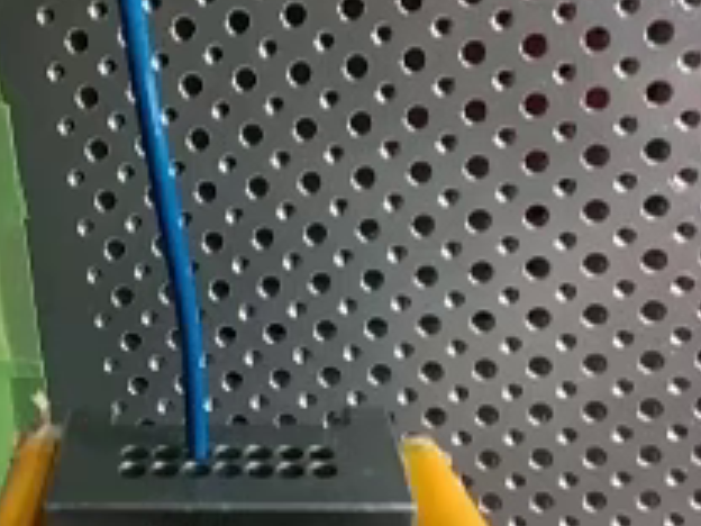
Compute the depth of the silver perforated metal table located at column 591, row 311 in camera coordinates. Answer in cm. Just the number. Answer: 40.1
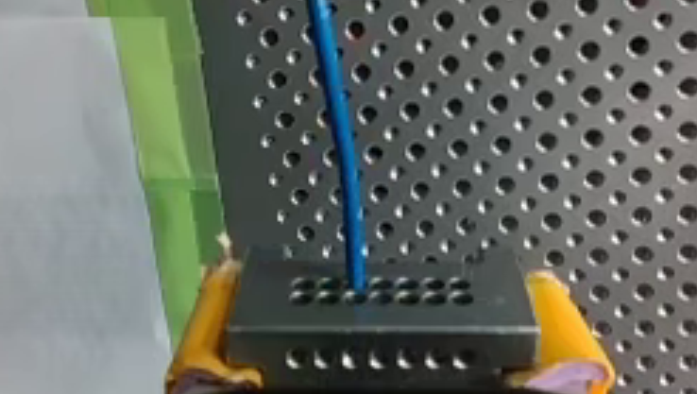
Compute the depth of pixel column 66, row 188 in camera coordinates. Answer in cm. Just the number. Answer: 44.8
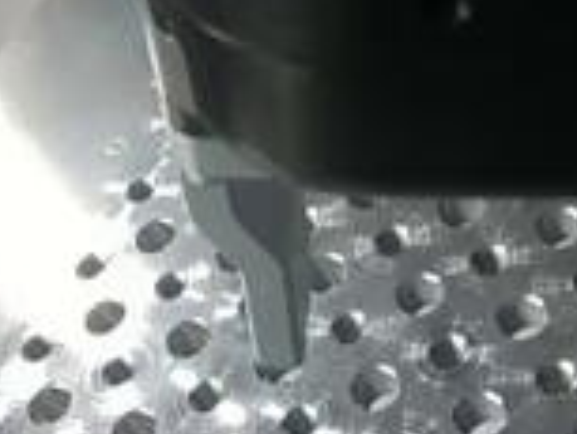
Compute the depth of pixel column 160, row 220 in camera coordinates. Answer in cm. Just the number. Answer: 23.9
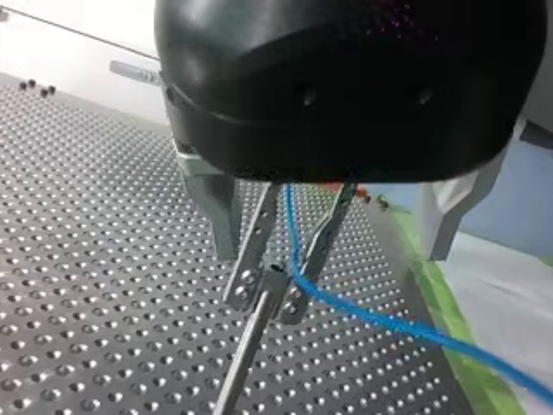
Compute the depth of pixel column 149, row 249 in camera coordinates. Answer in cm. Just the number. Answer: 44.3
